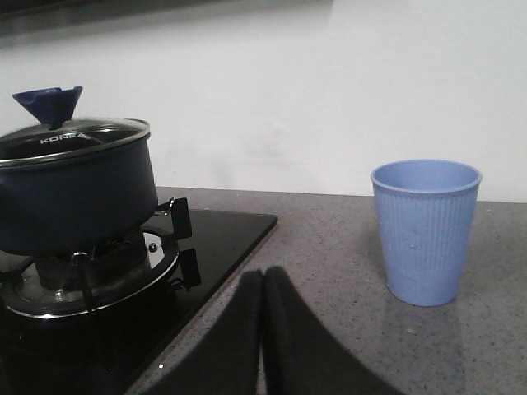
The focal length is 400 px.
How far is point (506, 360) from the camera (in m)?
0.27
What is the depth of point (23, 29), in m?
0.71
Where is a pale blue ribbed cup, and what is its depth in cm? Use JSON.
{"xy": [425, 197], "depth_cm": 28.7}
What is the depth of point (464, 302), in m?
0.33
